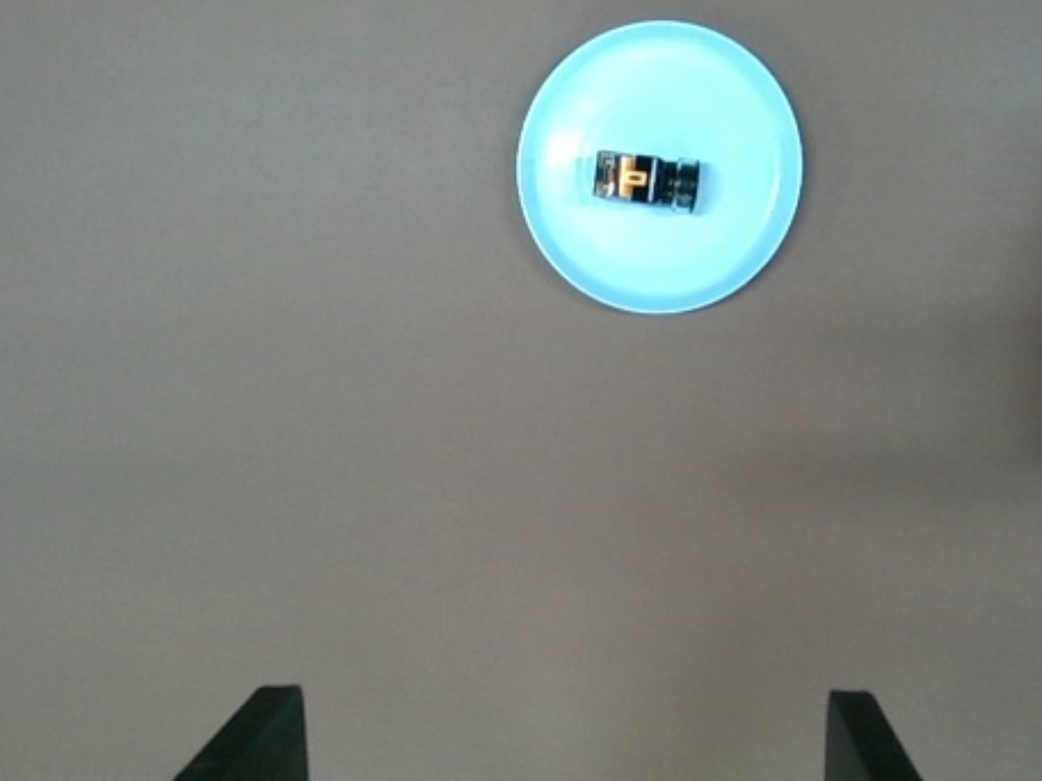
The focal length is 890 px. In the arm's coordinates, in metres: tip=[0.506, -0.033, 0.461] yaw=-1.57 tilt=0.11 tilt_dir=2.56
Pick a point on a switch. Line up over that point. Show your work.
Switch: pixel (650, 183)
Where the gripper would land: (646, 376)
Offset right in the image ≈ 0.005 m
Offset up in the image ≈ 0.129 m
Image right, in the arm's axes = (cos(yaw), sin(yaw)) = (cos(-1.57), sin(-1.57)) = (0.001, -1.000)
Image up, in the arm's axes = (-sin(yaw), cos(yaw)) = (1.000, 0.001)
Move = offset right * image right + offset up * image up = 0.005 * (0.001, -1.000) + 0.129 * (1.000, 0.001) = (0.129, -0.005) m
Goal = tip + move = (0.506, -0.033) + (0.129, -0.005) = (0.635, -0.038) m
Length of the move = sqrt(0.129^2 + (-0.005)^2) = 0.129 m
Lined up already (within 0.02 m)? 0.129 >= 0.02, so no
